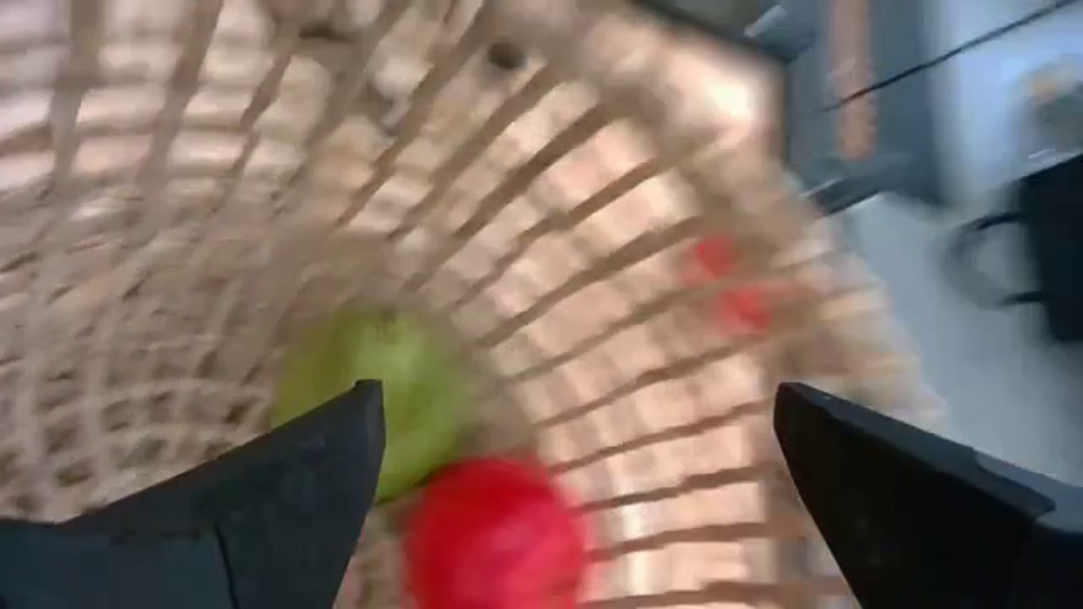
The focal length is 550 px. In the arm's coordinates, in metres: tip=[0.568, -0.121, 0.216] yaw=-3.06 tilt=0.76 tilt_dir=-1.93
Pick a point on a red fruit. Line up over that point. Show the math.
Red fruit: at (493, 533)
Where the gripper would land: (435, 446)
Offset right in the image ≈ 0.019 m
Offset up in the image ≈ -0.034 m
Image right, in the arm's axes = (cos(yaw), sin(yaw)) = (cos(-3.06), sin(-3.06)) = (-0.997, -0.082)
Image up, in the arm's axes = (-sin(yaw), cos(yaw)) = (0.082, -0.997)
Move = offset right · image right + offset up · image up = 0.019 · (-0.997, -0.082) + (-0.034) · (0.082, -0.997) = (-0.022, 0.032) m
Goal = tip + move = (0.568, -0.121) + (-0.022, 0.032) = (0.546, -0.089) m
Length of the move = √((-0.022)² + 0.032²) = 0.039 m
Lined up before moving (within 0.02 m)? 0.039 ≥ 0.02, so no
